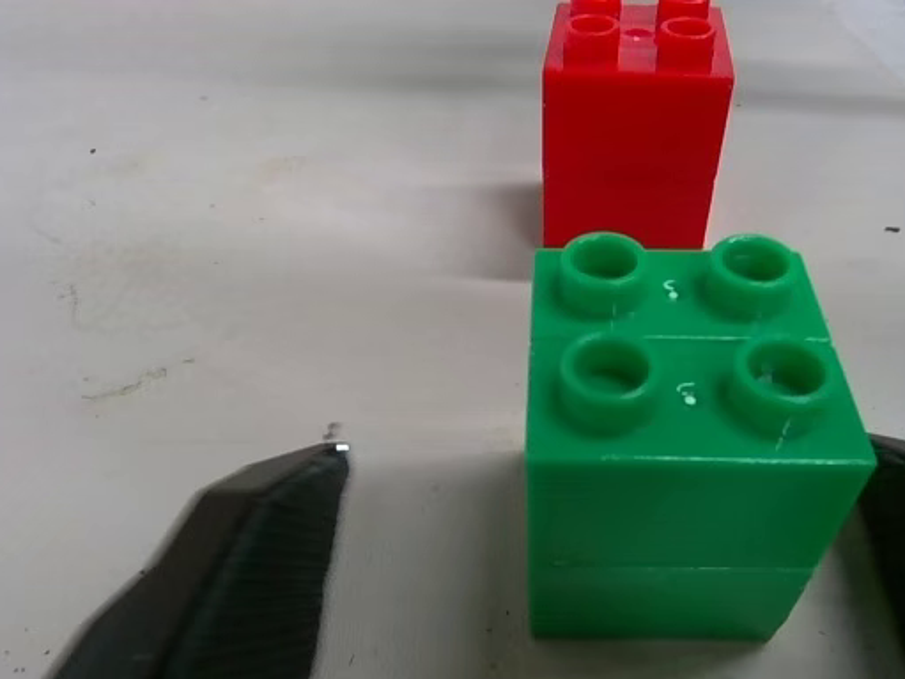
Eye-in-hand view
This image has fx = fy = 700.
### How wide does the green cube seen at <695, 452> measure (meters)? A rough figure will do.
Approximately 0.03 m.

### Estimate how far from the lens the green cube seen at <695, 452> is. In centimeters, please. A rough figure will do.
Approximately 7 cm.

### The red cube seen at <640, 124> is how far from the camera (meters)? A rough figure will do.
Approximately 0.12 m.

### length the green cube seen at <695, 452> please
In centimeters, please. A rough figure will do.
Approximately 5 cm.

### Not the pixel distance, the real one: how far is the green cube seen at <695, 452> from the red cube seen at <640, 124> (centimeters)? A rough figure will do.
Approximately 7 cm.

